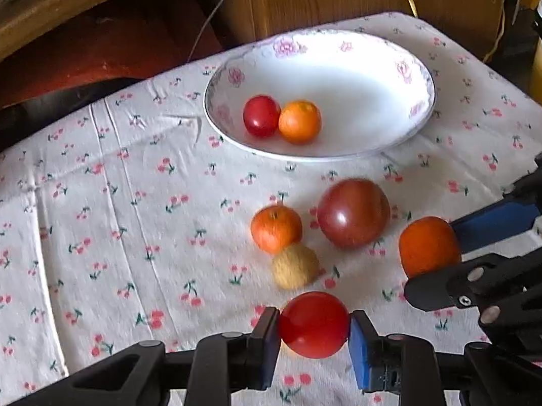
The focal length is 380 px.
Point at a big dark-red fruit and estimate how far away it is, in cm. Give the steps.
Pixel: (353, 213)
Edge pixels: (324, 234), (383, 192)
Size in pixels = √((383 − 324)² + (234 − 192)²) = 72 px
Real size ≈ 4.2 cm
Distance from the camera = focal length × real size ÷ size in pixels = 380 × 4.2 ÷ 72 = 22.2 cm
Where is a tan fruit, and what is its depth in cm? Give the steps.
Pixel: (295, 267)
Edge pixels: (273, 279), (316, 255)
Size in pixels = √((316 − 273)² + (279 − 255)²) = 49 px
Real size ≈ 2.7 cm
Distance from the camera = focal length × real size ÷ size in pixels = 380 × 2.7 ÷ 49 = 20.9 cm
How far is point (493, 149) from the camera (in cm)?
27.3
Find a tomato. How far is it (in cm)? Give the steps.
Pixel: (314, 324)
Edge pixels: (314, 291), (314, 359)
Size in pixels = 359 − 291 = 68 px
Real size ≈ 2.7 cm
Distance from the camera = focal length × real size ÷ size in pixels = 380 × 2.7 ÷ 68 = 15.1 cm
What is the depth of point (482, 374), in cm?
7.7
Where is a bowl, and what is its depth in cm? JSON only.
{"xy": [231, 81], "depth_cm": 30.5}
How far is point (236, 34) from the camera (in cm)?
43.2
